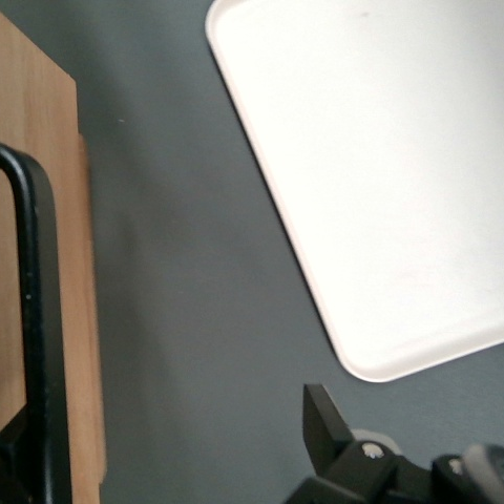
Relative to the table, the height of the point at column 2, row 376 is 9.6 inches.
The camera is 15.2 inches above the table.
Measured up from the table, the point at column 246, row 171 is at 0.0 inches.
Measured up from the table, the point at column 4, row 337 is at 9.4 inches.
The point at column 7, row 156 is 10.5 inches above the table.
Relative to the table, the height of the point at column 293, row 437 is 0.0 inches.
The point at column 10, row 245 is 8.9 inches above the table.
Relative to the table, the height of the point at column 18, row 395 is 9.3 inches.
